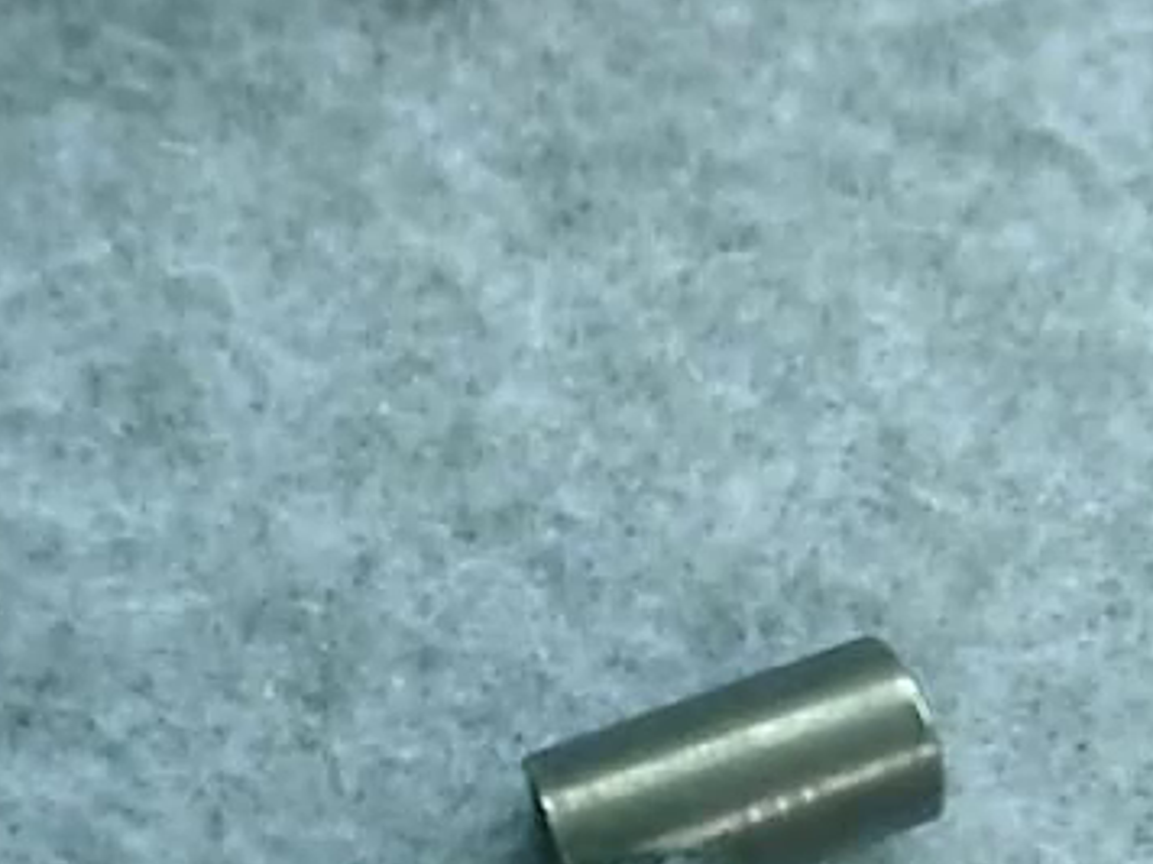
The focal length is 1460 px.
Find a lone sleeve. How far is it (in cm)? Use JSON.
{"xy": [740, 762], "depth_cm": 12.6}
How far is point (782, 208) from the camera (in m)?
0.146
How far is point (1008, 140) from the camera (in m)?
0.149
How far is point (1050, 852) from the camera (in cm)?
14.0
